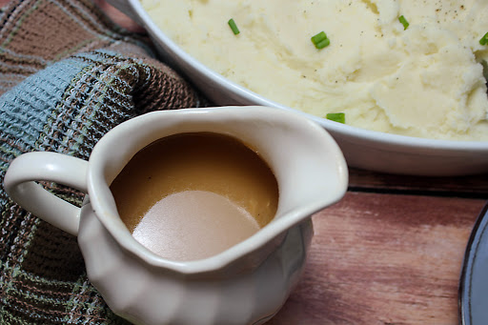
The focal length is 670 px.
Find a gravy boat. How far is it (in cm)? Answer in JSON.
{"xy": [205, 278], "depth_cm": 27.7}
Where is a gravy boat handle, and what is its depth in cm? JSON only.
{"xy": [40, 195], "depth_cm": 30.6}
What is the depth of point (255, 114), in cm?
29.9
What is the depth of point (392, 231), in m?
0.40
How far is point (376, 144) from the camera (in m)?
0.39
